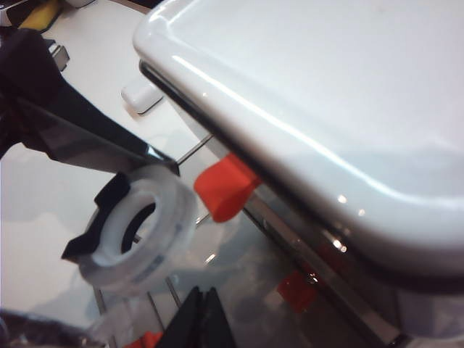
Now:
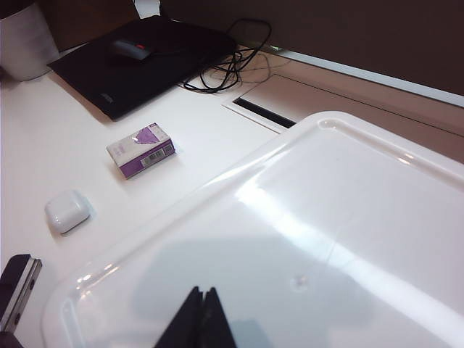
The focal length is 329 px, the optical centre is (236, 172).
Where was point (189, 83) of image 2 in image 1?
out of view
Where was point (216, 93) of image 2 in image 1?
out of view
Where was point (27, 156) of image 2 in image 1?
[97, 63]
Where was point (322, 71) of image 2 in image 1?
out of view
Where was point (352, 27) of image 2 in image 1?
out of view
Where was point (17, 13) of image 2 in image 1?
out of view
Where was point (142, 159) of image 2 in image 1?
hidden
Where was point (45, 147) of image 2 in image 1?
[112, 53]
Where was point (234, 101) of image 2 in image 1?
out of view
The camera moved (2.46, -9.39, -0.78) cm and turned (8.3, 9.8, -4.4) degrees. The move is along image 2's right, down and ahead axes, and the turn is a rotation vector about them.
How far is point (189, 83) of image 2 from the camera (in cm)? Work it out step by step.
In image 1: out of view, so can't triangulate
Depth ≈ 56.8 cm
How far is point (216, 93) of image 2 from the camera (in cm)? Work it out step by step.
In image 1: out of view, so can't triangulate
Depth ≈ 52.8 cm
